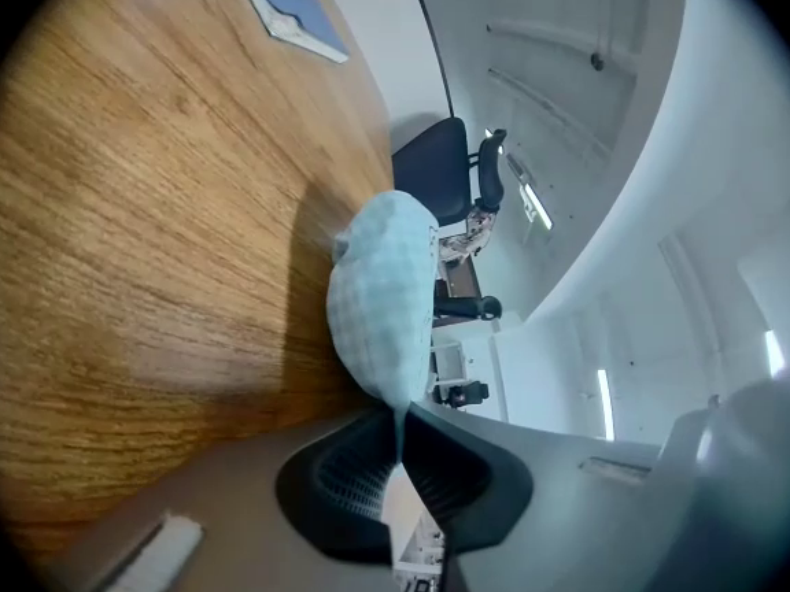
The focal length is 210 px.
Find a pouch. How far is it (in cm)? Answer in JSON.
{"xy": [380, 300], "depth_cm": 10.8}
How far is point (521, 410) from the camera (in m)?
3.389
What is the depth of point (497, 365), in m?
3.885
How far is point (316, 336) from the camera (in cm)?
10.6
